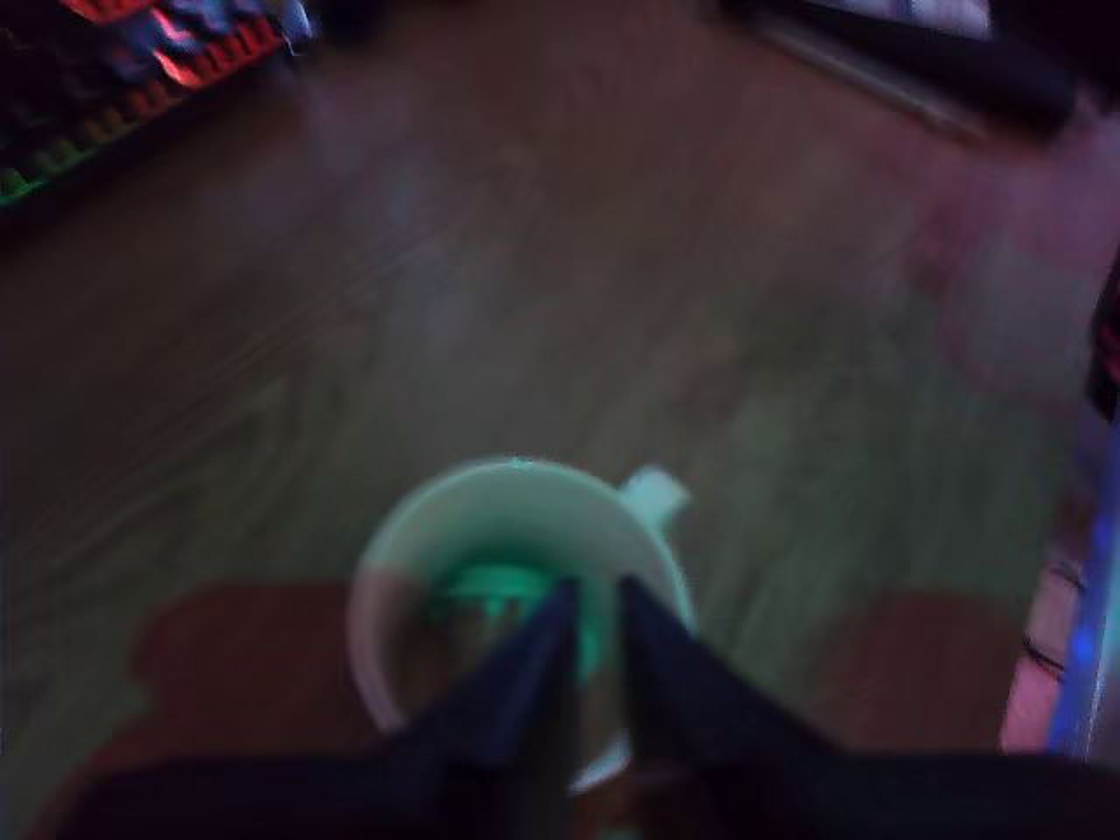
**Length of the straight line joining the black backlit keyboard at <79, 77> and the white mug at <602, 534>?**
29.3 cm.

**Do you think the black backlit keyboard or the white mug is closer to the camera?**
The white mug.

